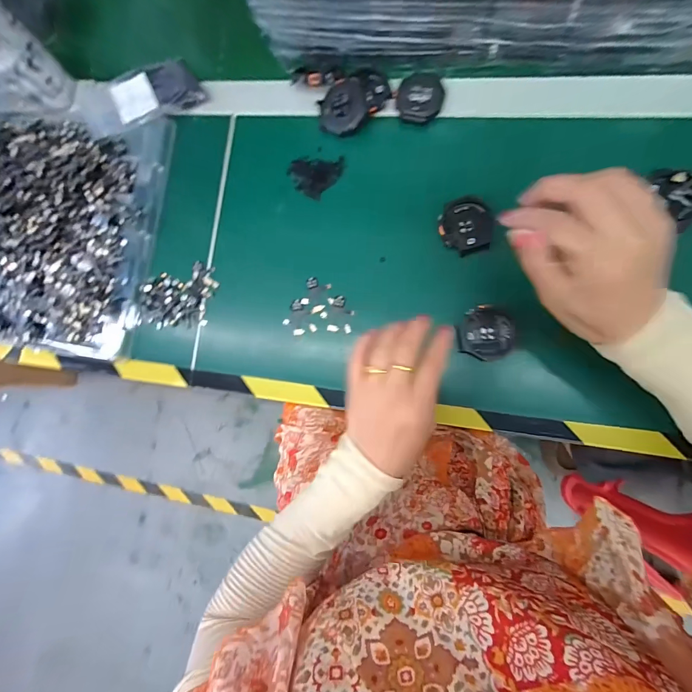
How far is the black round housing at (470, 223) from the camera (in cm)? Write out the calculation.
Edges: (464, 196), (464, 256)
Physical span ≈ 5.7 cm
Span in the image = 256 - 196 = 60 px
Focal length ≈ 340 px
Distance = focal length × physical span / span in the image = 340 × 5.7 / 60 = 32.3 cm
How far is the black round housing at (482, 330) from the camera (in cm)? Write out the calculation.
Edges: (456, 333), (516, 333)
Physical span ≈ 5.4 cm
Span in the image = 516 - 456 = 60 px
Distance = focal length × physical span / span in the image = 340 × 5.4 / 60 = 30.6 cm
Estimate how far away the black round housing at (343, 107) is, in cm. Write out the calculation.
Edges: (344, 78), (344, 137)
Physical span ≈ 5.9 cm
Span in the image = 137 - 78 = 59 px
Distance = focal length × physical span / span in the image = 340 × 5.9 / 59 = 34.0 cm
